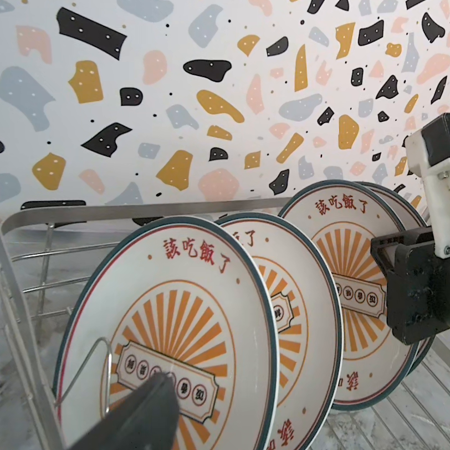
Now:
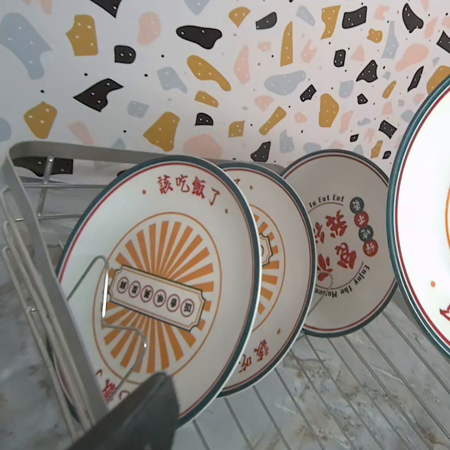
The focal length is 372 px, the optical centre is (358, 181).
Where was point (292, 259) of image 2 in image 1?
[315, 319]
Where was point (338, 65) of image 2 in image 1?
[356, 84]
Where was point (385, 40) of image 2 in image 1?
[405, 53]
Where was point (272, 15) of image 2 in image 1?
[283, 39]
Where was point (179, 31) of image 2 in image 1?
[186, 67]
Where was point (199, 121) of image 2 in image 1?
[213, 156]
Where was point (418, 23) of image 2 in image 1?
[439, 32]
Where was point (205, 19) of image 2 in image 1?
[213, 51]
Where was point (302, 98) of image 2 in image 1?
[319, 122]
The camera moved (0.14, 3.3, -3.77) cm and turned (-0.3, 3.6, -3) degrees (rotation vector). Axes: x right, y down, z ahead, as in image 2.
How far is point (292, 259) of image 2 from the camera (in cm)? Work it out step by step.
Match in image 1: (315, 319)
Lens distortion: small, but non-square pixels can throw off triangulation
Estimated depth ≈ 30.4 cm
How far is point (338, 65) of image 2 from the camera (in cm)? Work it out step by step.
Match in image 1: (356, 84)
Lens distortion: small, but non-square pixels can throw off triangulation
Estimated depth ≈ 59.0 cm
